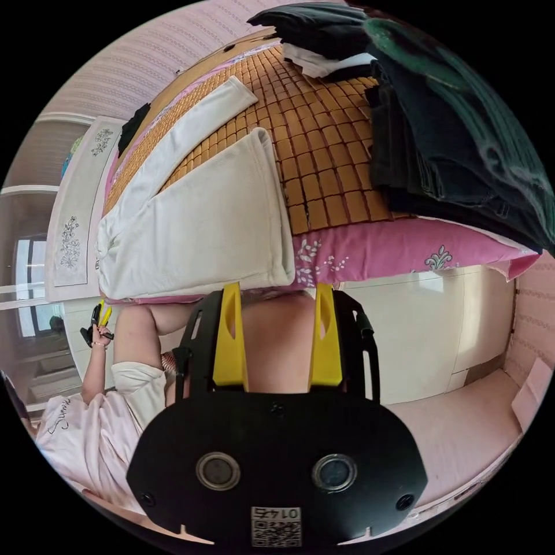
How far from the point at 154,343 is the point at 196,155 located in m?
0.53

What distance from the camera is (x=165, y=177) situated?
0.28 metres

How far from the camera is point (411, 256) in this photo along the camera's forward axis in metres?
0.15

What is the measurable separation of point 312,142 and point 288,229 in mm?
129

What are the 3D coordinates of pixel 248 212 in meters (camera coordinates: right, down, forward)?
(-0.039, -0.091, 0.194)

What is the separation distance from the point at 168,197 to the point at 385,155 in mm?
360

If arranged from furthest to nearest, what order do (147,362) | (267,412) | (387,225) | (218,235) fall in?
(147,362), (218,235), (387,225), (267,412)

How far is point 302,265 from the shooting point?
0.20m

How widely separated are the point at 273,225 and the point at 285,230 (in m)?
0.01

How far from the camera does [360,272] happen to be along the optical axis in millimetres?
185

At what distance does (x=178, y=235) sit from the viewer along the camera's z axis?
250 mm

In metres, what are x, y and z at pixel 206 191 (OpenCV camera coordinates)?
(-0.114, -0.146, 0.218)

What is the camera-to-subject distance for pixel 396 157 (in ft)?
0.31

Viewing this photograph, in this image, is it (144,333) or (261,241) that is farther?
(144,333)

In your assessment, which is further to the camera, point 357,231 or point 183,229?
point 183,229

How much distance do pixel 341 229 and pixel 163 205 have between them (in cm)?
33.8

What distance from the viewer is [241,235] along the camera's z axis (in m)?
0.20

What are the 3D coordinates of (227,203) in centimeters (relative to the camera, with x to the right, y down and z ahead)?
(-7.2, -11.2, 20.5)

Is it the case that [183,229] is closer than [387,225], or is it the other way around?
[387,225]

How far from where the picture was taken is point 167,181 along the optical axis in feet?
0.94

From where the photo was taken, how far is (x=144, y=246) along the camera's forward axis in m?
0.30

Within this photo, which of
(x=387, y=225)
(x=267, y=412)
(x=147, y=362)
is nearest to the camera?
(x=267, y=412)

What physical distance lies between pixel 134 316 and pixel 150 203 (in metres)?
0.40
